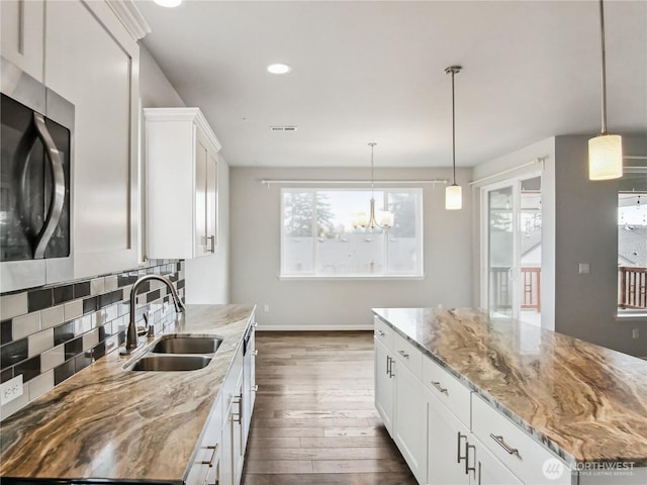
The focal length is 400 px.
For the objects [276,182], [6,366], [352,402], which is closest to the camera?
[6,366]

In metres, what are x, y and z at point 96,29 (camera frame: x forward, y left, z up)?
(1.21, 0.68, 0.64)

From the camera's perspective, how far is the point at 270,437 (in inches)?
117

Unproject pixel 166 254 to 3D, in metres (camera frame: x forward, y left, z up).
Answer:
(2.45, 0.96, -0.07)

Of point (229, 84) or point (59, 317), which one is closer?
point (59, 317)

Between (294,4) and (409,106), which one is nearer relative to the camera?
(294,4)

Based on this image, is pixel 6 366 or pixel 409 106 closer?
pixel 6 366

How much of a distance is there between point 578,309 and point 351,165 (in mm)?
3680

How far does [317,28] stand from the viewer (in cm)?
231

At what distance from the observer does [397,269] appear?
22.1 ft

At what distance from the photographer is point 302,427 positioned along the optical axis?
3115mm

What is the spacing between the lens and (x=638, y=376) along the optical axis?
1.65m

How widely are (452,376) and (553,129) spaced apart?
3810mm

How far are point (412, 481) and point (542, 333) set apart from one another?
1182mm

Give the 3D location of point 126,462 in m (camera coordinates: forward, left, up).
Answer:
(1.01, 0.49, -0.55)

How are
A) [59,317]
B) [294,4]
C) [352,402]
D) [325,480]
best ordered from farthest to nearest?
[352,402] → [325,480] → [294,4] → [59,317]

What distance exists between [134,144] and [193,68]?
1.59m

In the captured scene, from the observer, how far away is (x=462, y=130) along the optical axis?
447cm

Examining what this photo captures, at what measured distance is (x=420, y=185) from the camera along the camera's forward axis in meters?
6.68

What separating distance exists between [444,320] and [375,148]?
9.98 feet

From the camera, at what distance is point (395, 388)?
2.62 meters

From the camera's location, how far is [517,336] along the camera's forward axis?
7.68ft

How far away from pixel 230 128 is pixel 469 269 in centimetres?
454
